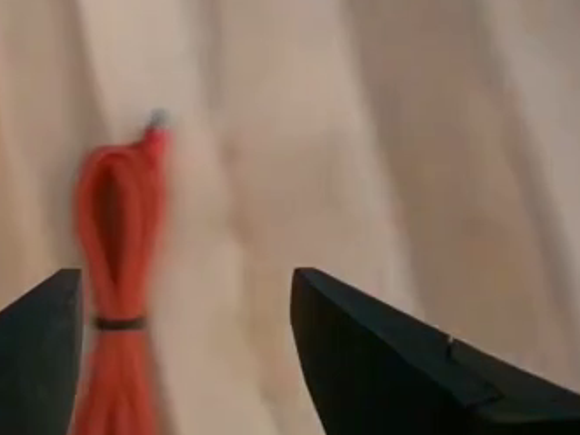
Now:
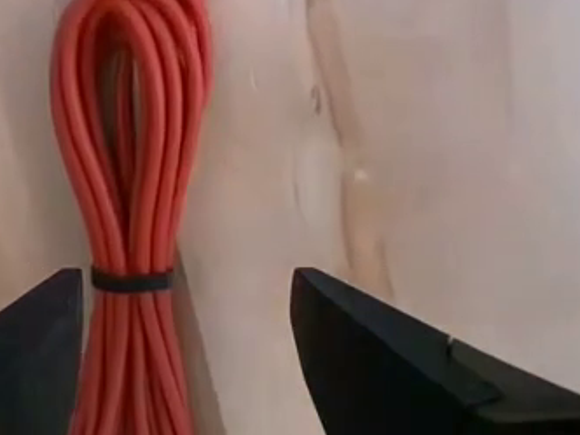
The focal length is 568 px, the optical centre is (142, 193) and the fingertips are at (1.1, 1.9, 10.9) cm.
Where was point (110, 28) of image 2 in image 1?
[109, 174]
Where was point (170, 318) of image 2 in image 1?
[141, 358]
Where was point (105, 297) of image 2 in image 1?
[101, 335]
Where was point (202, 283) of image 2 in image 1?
[163, 341]
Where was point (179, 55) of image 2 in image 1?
[146, 191]
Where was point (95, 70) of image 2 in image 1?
[97, 197]
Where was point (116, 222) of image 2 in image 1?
[109, 283]
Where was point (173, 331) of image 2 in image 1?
[143, 366]
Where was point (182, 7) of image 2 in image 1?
[149, 164]
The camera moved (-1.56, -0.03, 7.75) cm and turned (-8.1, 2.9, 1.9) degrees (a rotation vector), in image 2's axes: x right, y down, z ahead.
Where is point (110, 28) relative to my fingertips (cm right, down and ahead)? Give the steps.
Same point in image 1: (109, 174)
Lens distortion: small
Corrected for the turn = (109, 174) rotated by (8.1, -2.9, -1.9) degrees = (77, 94)
Parallax in y = 94 - 28 = 66 px
Pixels from centre = 94 - 193 = -99 px
Depth = (focal length × move down - pixels from centre × move ahead) / parallax = (568 × (-0.03) - (-99) × 7.75) / 66 = (-17.04 - (-767.25)) / 66 = 750.21 / 66 = 11.4 cm
Right of the camera = (x - centre x) × depth / focal length = (110 - 142) × 11.4 / 568 = -0.6 cm
Down from the camera = (y - centre y) × depth / focal length = (28 - 193) × 11.4 / 568 = -3.3 cm
From the fingertips = (right, down, depth) - fingertips = (-0.6, -3.3, 11.4) - (1.1, 1.9, 10.9) = (-1.7, -5.2, 0.5) cm
Between the fingers? no
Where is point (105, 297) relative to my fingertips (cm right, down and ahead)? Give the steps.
Same point in image 1: (101, 335)
Lens distortion: small
Corrected for the turn = (101, 335) rotated by (8.1, -2.9, -1.9) degrees = (77, 254)
Parallax in y = 254 - 297 = -43 px
Pixels from centre = 254 - 193 = 61 px
Depth = (focal length × move down - pixels from centre × move ahead) / parallax = (568 × (-0.03) - 61 × 7.75) / (-43) = (-17.04 - 472.75) / (-43) = -489.79 / (-43) = 11.4 cm
Right of the camera = (x - centre x) × depth / focal length = (105 - 142) × 11.4 / 568 = -0.7 cm
Down from the camera = (y - centre y) × depth / focal length = (297 - 193) × 11.4 / 568 = 2.1 cm
From the fingertips = (right, down, depth) - fingertips = (-0.7, 2.1, 11.4) - (1.1, 1.9, 10.9) = (-1.8, 0.2, 0.5) cm
Between the fingers? yes
